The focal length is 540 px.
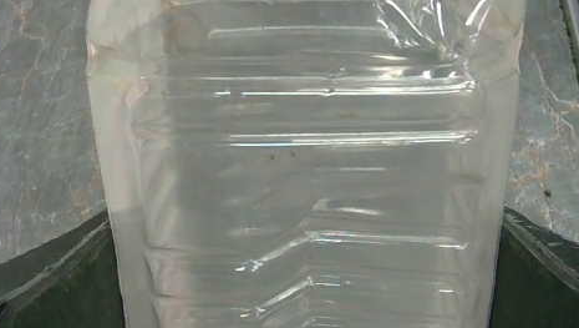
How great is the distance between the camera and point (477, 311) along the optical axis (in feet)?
0.34

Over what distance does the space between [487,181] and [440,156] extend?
1.1 cm

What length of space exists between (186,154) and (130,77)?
0.01 metres

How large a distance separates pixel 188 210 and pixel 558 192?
0.35m

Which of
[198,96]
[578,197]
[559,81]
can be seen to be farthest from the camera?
[559,81]

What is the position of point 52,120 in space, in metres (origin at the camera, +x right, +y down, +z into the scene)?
(-0.218, -0.041, 0.507)

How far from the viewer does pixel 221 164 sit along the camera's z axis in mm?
90

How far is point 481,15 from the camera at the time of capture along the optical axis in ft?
0.28

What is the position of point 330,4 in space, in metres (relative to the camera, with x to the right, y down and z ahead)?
(0.006, -0.025, 0.083)

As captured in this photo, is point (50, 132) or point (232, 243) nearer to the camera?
point (232, 243)

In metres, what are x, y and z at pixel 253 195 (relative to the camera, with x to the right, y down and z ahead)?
(-0.006, 0.005, 0.092)

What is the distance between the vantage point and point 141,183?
9.4 cm

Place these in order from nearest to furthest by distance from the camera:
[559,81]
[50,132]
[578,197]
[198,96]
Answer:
1. [198,96]
2. [578,197]
3. [559,81]
4. [50,132]

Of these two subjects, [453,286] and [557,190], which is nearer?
[453,286]

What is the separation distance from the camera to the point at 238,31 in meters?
0.08

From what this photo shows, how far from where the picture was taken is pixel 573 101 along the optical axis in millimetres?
418

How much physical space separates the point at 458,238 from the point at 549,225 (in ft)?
1.00

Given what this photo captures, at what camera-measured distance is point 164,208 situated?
9.5cm

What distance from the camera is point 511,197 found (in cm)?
37.9

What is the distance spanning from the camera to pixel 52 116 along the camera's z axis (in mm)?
510

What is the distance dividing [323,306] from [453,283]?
0.02 m

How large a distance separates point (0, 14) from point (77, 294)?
637 millimetres

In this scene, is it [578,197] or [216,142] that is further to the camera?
[578,197]
